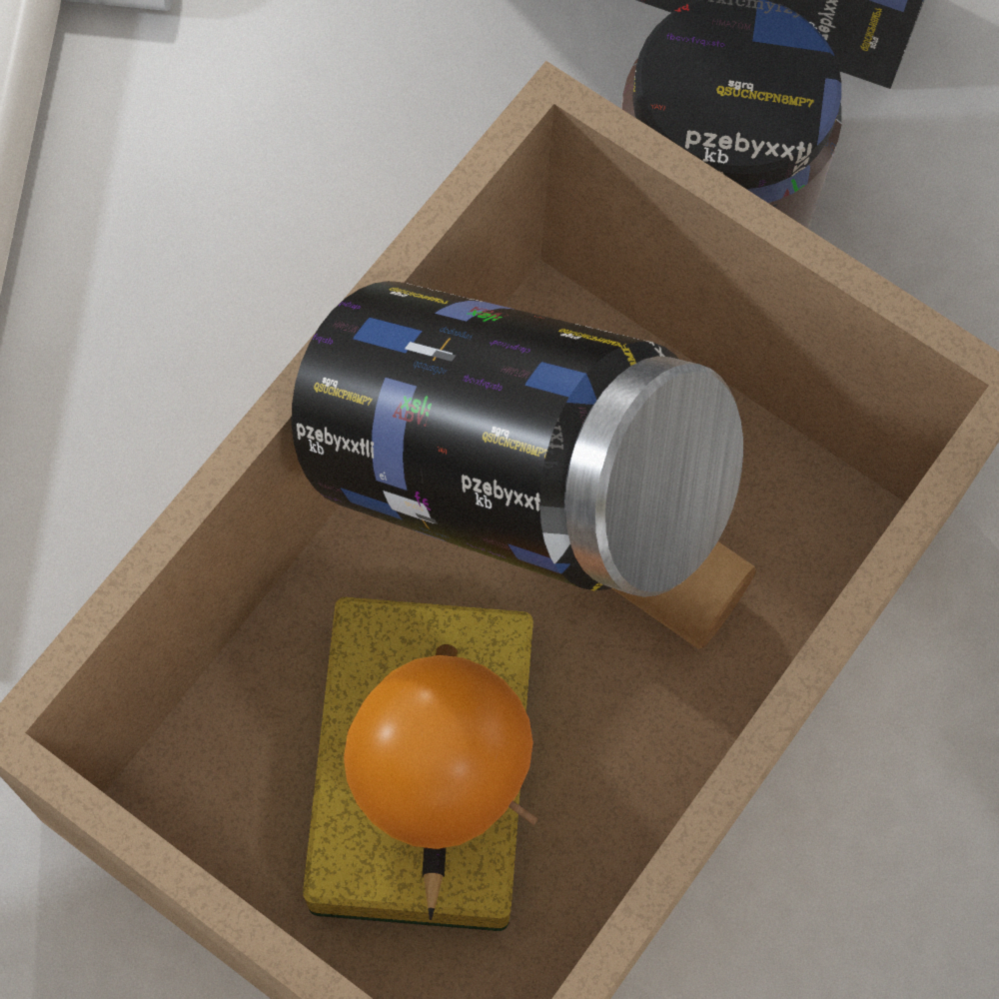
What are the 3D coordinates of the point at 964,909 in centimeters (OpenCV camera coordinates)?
(16.5, 14.6, 73.9)

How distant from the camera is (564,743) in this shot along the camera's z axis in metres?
0.754

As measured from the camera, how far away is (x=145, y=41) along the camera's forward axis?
85.7 centimetres

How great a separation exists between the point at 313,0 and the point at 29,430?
0.220 metres

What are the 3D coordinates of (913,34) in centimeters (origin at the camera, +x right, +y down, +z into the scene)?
(17.3, -19.4, 86.6)

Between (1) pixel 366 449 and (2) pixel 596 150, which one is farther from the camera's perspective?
(2) pixel 596 150

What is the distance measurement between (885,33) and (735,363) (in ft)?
0.499

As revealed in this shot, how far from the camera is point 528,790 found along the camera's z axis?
2.455 feet

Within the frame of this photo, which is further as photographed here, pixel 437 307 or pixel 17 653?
pixel 17 653

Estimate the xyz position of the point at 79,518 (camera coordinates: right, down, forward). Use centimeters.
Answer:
(-15.8, 0.7, 78.4)

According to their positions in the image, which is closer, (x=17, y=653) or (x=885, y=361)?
(x=885, y=361)

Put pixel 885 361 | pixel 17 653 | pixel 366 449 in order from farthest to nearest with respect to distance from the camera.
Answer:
pixel 17 653 > pixel 885 361 > pixel 366 449

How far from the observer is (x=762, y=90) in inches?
29.18

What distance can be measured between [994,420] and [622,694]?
6.85 inches

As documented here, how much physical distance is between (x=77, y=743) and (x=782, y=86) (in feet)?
1.102

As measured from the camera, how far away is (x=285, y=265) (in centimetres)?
82.3

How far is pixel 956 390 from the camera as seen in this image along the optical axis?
69.6 cm

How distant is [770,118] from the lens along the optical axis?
73.7 cm

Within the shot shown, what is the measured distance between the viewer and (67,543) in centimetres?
78.0

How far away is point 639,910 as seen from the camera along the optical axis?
0.618 metres

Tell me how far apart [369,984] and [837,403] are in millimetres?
267

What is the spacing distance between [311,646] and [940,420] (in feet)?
0.791

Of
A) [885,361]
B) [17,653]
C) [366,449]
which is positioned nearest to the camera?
[366,449]
